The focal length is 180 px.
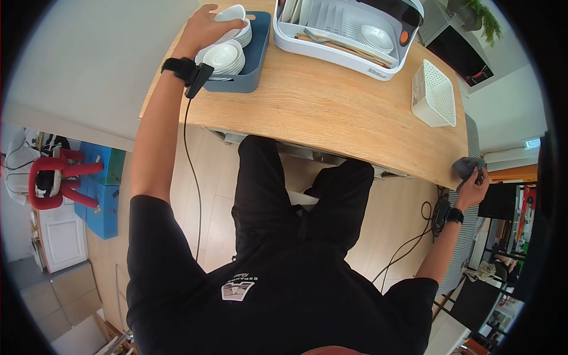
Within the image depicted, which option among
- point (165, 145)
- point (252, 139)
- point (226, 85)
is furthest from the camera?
point (252, 139)

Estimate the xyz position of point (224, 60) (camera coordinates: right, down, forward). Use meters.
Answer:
(-0.115, -0.273, 0.349)

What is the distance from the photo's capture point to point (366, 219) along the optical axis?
1082 mm

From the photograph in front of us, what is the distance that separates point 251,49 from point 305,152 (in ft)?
2.33

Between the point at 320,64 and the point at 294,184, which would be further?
the point at 294,184

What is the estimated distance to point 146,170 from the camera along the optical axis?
215 mm

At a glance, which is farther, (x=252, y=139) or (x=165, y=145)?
(x=252, y=139)

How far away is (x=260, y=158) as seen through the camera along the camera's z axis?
2.194 feet

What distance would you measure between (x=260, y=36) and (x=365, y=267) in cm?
138.0

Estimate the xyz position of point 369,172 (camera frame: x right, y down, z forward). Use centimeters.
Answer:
(41.2, -2.2, 70.6)

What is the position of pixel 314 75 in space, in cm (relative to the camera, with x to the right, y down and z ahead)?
(10.9, -27.5, 42.5)

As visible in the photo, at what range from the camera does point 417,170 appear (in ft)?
1.34

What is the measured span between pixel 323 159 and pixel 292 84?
2.187 ft

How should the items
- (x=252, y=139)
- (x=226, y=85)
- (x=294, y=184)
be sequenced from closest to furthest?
1. (x=226, y=85)
2. (x=252, y=139)
3. (x=294, y=184)

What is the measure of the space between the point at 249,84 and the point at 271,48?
0.14 meters

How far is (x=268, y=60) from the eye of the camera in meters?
0.43

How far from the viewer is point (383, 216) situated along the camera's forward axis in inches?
42.61

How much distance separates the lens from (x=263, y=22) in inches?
14.40

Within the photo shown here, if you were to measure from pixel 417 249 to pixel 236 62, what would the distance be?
171.7cm

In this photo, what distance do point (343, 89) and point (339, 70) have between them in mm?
64

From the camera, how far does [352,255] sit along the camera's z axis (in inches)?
41.74

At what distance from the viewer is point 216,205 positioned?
3.733ft
